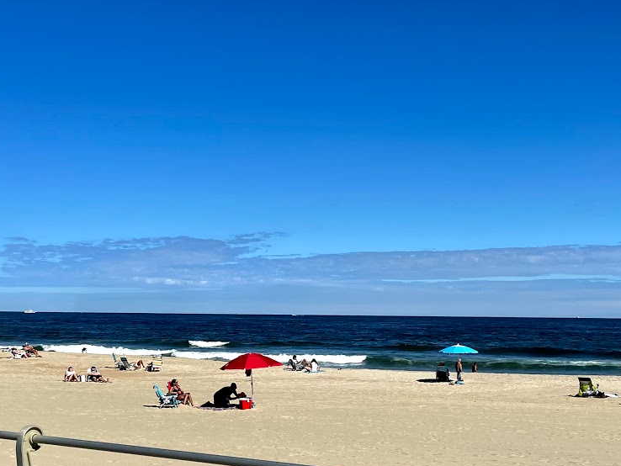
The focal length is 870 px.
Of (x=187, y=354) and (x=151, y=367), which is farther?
(x=187, y=354)

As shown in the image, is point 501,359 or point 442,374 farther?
point 501,359

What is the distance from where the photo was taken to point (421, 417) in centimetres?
2239

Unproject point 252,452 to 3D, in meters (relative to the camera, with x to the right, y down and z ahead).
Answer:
(-1.05, 3.93, 15.25)

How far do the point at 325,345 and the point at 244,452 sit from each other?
55193 millimetres

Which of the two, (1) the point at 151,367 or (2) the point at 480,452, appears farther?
(1) the point at 151,367

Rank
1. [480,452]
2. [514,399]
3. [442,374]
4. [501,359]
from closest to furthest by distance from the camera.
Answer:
[480,452], [514,399], [442,374], [501,359]

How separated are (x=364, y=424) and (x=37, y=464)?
996 cm

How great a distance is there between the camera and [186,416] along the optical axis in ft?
71.6

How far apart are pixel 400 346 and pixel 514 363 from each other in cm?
1710

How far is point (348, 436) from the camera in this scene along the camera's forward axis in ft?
59.4

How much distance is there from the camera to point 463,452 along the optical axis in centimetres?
1614

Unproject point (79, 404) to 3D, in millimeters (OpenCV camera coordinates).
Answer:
(-6490, 4817, 23734)

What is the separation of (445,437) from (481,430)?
2035 mm

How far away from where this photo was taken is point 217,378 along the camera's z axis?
1477 inches

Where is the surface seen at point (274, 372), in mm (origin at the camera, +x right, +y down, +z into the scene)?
(-1823, 7090, 43567)

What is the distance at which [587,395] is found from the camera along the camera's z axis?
31333mm

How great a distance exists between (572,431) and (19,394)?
1600 centimetres

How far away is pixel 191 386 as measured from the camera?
33.3 meters

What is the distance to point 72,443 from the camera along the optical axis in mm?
3865

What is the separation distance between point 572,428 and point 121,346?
5005 cm

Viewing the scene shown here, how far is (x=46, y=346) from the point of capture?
6415 cm

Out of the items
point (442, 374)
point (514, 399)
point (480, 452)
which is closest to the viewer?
point (480, 452)
